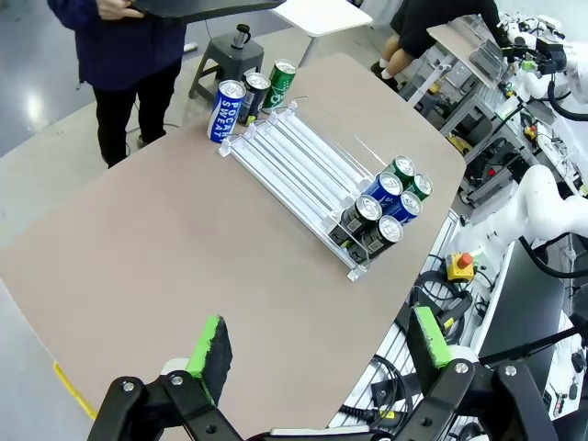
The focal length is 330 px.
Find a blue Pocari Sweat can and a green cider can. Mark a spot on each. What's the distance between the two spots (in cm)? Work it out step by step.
Blue Pocari Sweat can: pixel (387, 188), depth ≈ 59.3 cm
Green cider can: pixel (285, 71), depth ≈ 65.9 cm
Gap across the image ≈ 32.3 cm
Depth gap = 65.9 - 59.3 = 6.6 cm
Total distance = sqrt(gap across the image^2 + depth gap^2) = sqrt(32.3^2 + 6.6^2) = 33.0 cm
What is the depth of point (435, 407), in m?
0.089
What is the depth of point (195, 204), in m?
0.589
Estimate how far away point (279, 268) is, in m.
0.595
